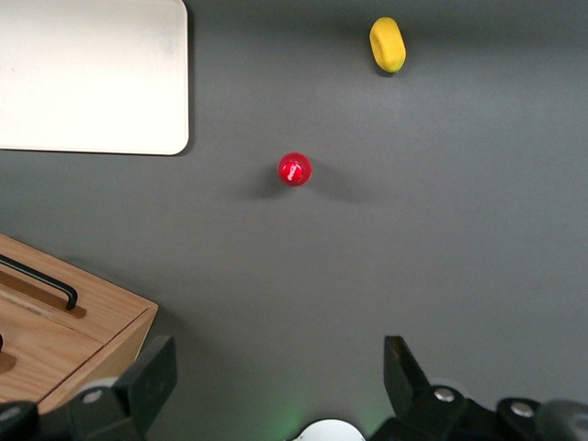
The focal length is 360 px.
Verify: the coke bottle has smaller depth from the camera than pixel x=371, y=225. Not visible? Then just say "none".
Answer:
none
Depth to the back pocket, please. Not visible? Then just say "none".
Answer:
none
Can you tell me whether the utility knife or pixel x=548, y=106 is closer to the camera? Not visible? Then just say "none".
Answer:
none
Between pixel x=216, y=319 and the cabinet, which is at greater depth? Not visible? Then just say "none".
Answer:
Pixel x=216, y=319 is more distant.
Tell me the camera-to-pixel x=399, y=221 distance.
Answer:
It's roughly 0.654 meters from the lens.
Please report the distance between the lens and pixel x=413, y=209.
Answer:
Its depth is about 0.650 meters.
